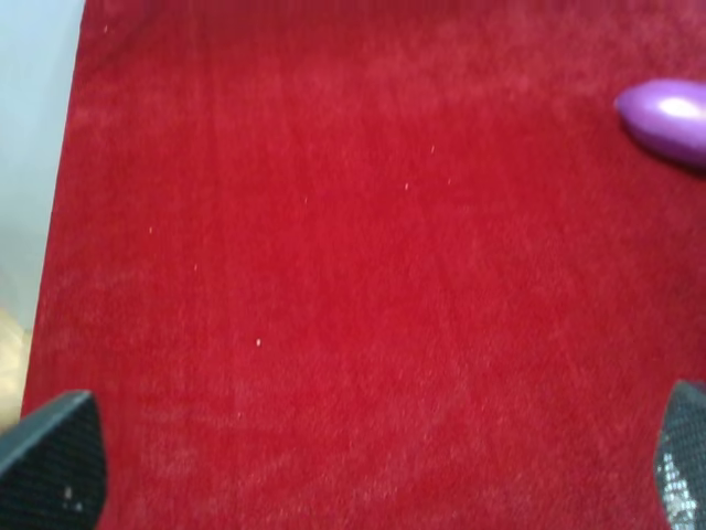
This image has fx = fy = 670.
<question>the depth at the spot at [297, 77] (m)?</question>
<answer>Roughly 0.525 meters</answer>
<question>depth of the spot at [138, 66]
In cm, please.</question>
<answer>Roughly 54.7 centimeters</answer>
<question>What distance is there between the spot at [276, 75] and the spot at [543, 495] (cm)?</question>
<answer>Roughly 36.4 centimeters</answer>
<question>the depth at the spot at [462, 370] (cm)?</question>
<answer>Roughly 36.7 centimeters</answer>
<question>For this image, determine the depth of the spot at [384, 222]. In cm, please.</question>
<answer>Roughly 43.1 centimeters</answer>
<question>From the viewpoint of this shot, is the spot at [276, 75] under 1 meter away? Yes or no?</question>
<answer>Yes</answer>
